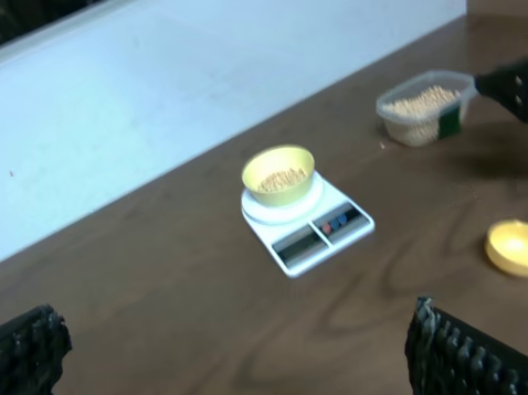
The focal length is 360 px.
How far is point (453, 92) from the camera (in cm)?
65.4
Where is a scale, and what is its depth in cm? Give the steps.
Location: (306, 230)
Edge pixels: (261, 239), (339, 191)
Size in pixels = sqrt((339 - 261)**2 + (239 - 191)**2) = 92 px
Physical size ~ 15.0 cm
Distance = focal length * physical size / size in pixels = 360 * 15.0 / 92 = 58.7 cm
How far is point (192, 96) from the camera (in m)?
0.825
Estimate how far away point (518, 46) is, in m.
0.791
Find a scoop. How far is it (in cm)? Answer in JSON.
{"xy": [525, 252], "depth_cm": 41.6}
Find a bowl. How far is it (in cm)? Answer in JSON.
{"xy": [284, 158], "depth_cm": 62.5}
